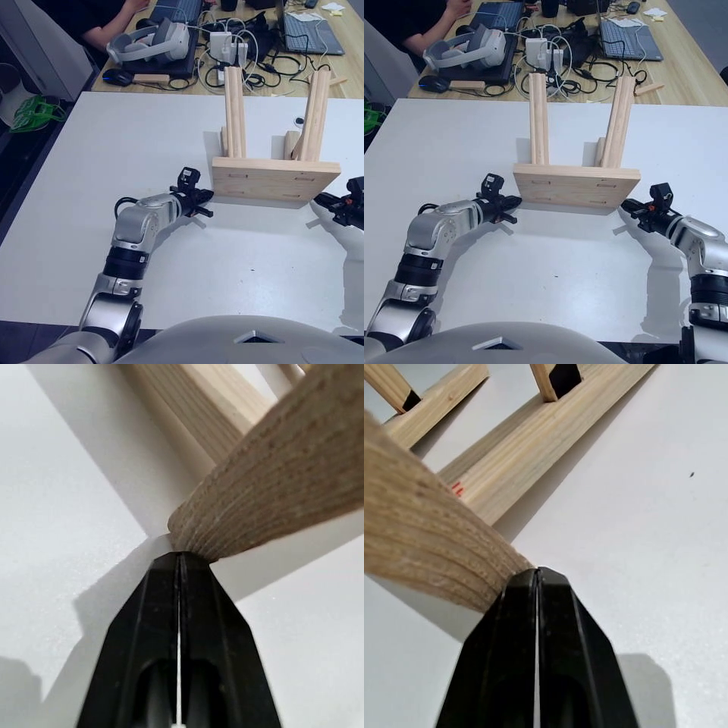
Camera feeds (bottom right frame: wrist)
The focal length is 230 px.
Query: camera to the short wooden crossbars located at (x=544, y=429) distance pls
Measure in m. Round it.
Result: 0.13 m.
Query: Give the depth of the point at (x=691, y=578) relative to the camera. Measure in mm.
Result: 95 mm.
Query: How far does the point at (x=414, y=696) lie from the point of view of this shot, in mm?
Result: 97 mm.
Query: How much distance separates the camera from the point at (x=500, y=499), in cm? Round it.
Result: 12 cm.
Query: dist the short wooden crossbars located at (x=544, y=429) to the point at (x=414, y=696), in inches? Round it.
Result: 6 in.
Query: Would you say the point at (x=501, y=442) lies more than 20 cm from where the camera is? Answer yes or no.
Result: No.
